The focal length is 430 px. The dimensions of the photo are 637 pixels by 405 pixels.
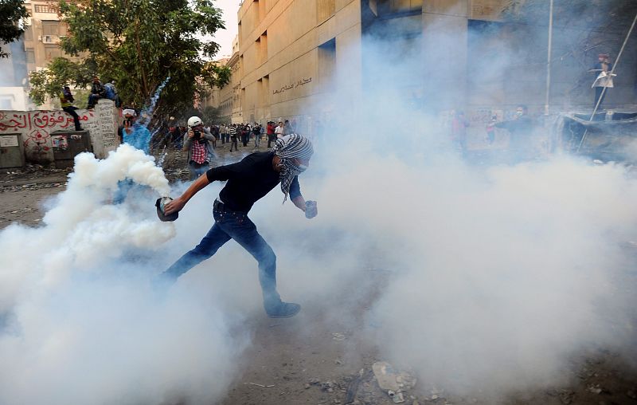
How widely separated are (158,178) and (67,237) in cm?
63

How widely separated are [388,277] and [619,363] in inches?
61.9

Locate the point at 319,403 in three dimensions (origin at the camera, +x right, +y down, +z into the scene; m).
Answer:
(0.01, 0.95, 2.02)

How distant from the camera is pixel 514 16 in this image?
390 inches

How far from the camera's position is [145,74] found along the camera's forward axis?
15.3 meters

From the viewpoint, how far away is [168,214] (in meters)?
2.42

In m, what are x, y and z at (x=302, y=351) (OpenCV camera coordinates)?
(-0.09, 0.86, 2.45)

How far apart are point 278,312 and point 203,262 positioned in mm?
1100

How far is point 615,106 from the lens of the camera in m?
10.9

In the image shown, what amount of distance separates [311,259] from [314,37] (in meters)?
20.4

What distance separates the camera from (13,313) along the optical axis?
2.62 meters

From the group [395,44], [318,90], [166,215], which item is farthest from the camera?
[318,90]

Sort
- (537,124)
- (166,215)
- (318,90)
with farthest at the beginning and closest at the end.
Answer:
(318,90) > (537,124) > (166,215)

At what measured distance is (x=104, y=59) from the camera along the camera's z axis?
1789 cm

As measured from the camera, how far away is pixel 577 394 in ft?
6.55

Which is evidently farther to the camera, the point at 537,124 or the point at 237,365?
the point at 537,124

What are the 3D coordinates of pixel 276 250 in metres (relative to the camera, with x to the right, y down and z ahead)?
(-0.40, 0.46, 4.03)

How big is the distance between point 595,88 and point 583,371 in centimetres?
733

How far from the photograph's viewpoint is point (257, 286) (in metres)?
3.25

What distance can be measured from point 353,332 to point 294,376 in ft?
1.77

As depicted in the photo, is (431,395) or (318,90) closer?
(431,395)

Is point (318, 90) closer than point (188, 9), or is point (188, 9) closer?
point (188, 9)

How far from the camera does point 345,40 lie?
17.5m
